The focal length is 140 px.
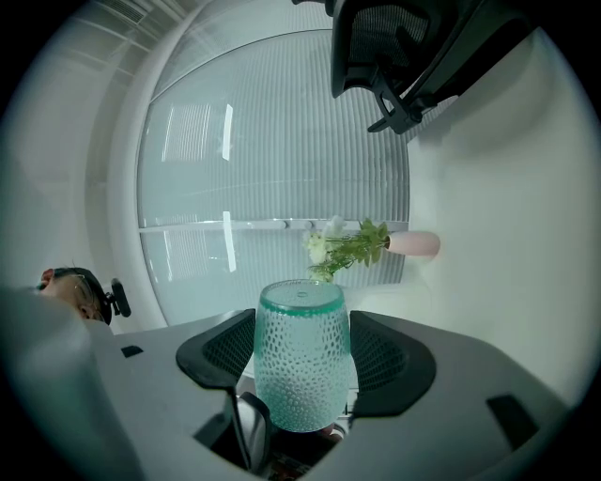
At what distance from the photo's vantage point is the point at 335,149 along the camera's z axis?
17.60 inches

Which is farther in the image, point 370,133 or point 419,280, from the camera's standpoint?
point 370,133

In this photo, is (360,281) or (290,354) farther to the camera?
(360,281)

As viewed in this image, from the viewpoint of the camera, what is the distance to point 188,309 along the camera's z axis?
2.615 ft

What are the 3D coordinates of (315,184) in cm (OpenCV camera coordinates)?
(5.1, -20.2, 48.9)

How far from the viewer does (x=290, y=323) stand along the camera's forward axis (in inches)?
2.67

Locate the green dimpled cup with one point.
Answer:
[300,377]

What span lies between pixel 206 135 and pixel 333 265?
32.06 inches

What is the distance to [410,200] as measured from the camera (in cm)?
34.8

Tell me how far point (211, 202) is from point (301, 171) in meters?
0.438

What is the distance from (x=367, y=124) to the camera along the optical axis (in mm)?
398

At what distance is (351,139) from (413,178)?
0.254 meters

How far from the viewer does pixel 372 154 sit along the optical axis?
0.424 m

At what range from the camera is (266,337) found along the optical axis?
7.3 centimetres

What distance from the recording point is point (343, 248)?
1.048ft

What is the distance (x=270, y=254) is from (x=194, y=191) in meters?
0.509

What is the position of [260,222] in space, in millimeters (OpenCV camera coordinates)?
(-161, -73, 550)

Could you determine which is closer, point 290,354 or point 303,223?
point 290,354
